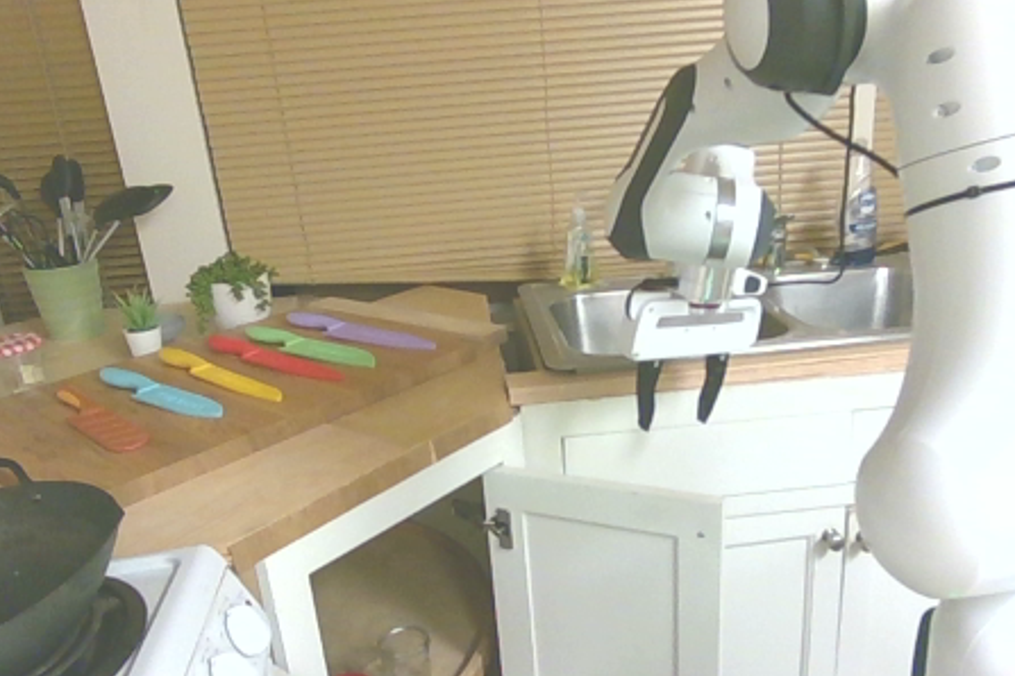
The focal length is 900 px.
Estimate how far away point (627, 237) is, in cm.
94.5
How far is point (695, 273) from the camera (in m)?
1.048
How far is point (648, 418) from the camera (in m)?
1.129
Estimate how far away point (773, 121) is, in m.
0.752
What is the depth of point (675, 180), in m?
0.948
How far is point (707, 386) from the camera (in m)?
1.160
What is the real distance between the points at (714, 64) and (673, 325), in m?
0.370
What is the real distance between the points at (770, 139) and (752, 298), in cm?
35.2
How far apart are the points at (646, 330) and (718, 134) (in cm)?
30.9
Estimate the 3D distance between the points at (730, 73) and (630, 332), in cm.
37.3
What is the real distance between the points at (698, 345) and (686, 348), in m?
0.017
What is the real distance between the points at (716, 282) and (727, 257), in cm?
9.7
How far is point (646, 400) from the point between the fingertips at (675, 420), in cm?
6.4
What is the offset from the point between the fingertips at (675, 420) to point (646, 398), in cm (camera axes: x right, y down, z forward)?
-4.3, -2.9, -4.0
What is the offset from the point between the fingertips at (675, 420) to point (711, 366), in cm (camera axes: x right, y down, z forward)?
4.4, -7.0, -1.3
